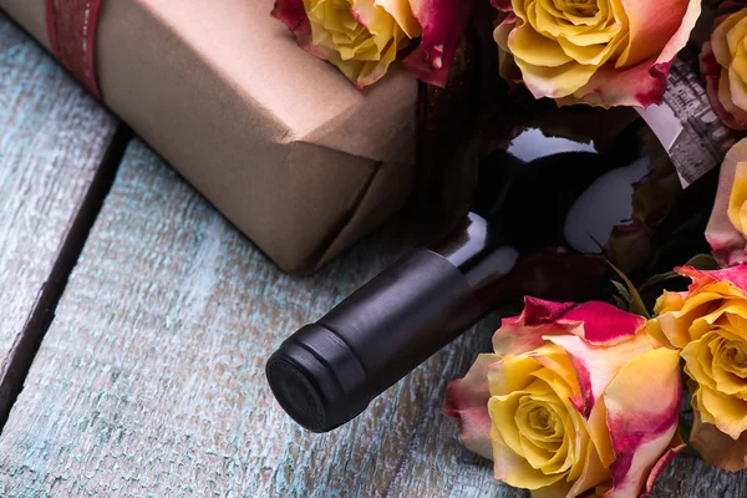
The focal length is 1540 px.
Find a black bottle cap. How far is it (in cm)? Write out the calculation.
Pixel: (370, 341)
Edge pixels: (283, 406), (462, 274)
Size in the image = √((462 - 283)² + (406 - 274)²) = 222 px
Real size ≈ 6.3 cm
Distance = focal length · real size / size in the image = 1540 · 6.3 / 222 = 43.7 cm
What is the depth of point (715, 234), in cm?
44.0
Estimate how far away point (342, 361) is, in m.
0.423
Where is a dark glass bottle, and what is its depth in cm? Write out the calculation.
Pixel: (498, 265)
Edge pixels: (274, 392), (670, 164)
Size in the image = √((670 - 274)² + (392 - 164)²) = 457 px
Real size ≈ 13.8 cm
Distance = focal length · real size / size in the image = 1540 · 13.8 / 457 = 46.5 cm
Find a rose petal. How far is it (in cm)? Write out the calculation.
Pixel: (564, 323)
Edge pixels: (496, 331), (643, 319)
Size in the image = √((643 - 496)² + (331 - 319)²) = 147 px
Real size ≈ 4.2 cm
Distance = focal length · real size / size in the image = 1540 · 4.2 / 147 = 44.0 cm
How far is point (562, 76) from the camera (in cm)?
44.0
